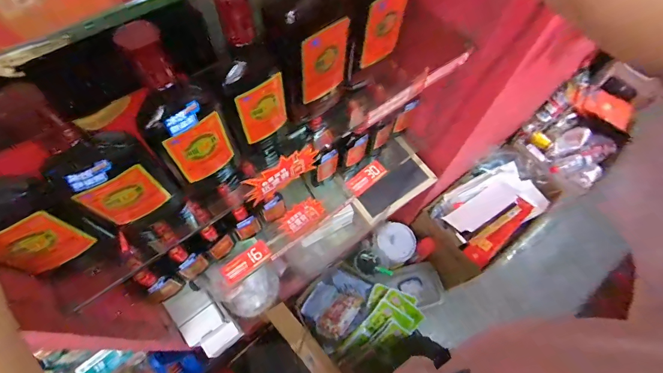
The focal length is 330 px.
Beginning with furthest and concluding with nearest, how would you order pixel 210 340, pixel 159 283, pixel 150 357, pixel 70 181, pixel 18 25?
pixel 210 340, pixel 150 357, pixel 159 283, pixel 18 25, pixel 70 181

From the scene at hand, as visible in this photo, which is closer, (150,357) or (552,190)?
(150,357)

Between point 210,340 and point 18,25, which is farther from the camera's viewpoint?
point 210,340

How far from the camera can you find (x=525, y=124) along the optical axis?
4.758 feet

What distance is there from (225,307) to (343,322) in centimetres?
48.1

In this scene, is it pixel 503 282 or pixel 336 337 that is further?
pixel 503 282

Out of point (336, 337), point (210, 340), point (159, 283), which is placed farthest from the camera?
point (336, 337)

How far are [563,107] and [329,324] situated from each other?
137.1 centimetres

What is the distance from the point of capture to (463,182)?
152.1cm

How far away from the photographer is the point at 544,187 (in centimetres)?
136.2

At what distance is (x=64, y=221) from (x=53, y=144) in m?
0.088

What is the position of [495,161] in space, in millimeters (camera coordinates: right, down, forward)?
(708, -107, 1438)

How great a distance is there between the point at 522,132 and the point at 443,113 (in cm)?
75.7

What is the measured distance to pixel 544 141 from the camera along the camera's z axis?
1.425 m

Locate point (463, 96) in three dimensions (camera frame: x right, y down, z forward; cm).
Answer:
(32.0, -21.8, 81.1)

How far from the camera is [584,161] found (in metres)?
1.377

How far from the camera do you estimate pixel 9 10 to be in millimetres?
371

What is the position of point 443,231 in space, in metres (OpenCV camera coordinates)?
(0.446, 0.177, 1.320)

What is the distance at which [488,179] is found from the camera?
146.0 centimetres

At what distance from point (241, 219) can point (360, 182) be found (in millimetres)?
341

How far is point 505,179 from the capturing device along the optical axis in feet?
4.691

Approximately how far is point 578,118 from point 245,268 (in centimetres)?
152.7

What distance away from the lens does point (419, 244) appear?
1427 millimetres
